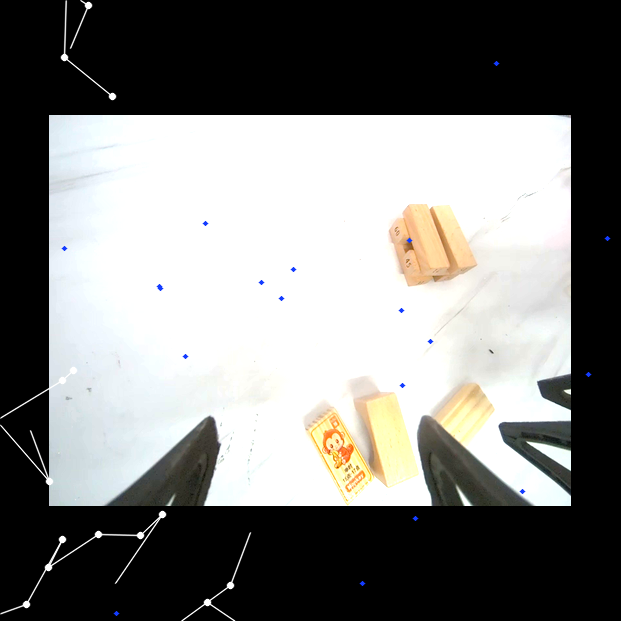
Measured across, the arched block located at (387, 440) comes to 3 cm.
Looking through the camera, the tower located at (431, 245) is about 23 cm away.
